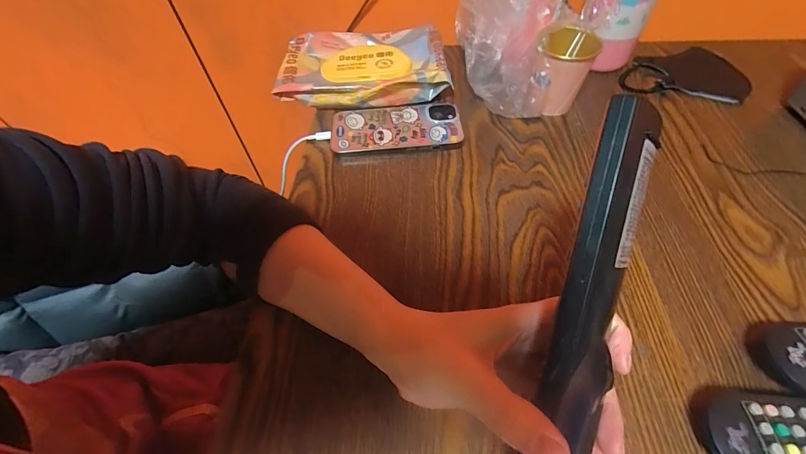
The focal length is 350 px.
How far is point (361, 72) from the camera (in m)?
0.44
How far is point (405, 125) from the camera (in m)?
0.41
